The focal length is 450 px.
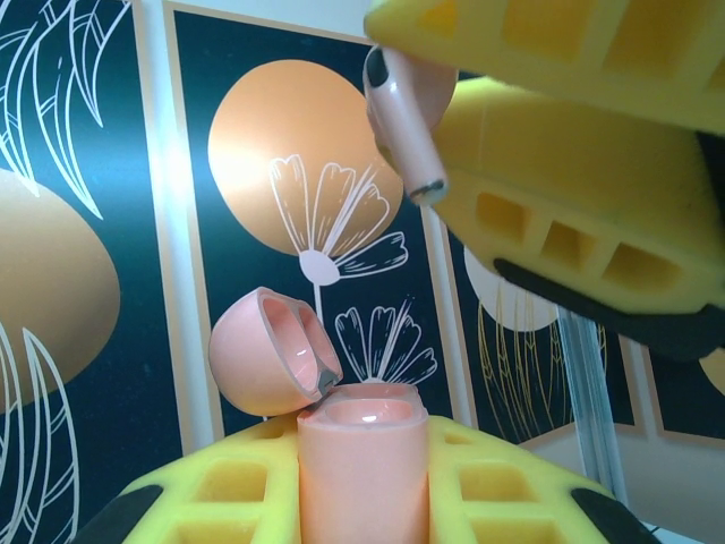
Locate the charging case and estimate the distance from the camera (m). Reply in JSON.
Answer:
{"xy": [360, 465], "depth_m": 0.062}

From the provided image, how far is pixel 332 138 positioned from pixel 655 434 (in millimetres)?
645

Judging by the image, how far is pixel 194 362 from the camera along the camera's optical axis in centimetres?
47.3

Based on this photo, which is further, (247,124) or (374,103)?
(247,124)

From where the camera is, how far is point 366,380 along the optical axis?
56.7cm

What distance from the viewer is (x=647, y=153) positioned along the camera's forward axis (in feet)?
0.24

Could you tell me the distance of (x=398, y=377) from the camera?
0.59 m

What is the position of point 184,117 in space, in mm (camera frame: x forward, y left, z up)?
(502, 199, 177)

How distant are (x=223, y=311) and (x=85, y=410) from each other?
0.523ft

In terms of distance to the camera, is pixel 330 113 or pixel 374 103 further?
pixel 330 113

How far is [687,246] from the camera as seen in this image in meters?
0.07

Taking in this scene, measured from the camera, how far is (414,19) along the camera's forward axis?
0.06m

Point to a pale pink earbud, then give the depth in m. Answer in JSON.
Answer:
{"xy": [401, 113], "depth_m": 0.065}

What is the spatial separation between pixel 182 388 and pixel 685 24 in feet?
1.62

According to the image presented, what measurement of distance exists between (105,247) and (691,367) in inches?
29.81

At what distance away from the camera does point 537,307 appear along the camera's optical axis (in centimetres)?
73.7

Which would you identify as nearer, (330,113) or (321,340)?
(321,340)

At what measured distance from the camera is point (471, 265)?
679 millimetres

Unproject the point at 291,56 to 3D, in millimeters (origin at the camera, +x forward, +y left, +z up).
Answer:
(579, 89, 283)
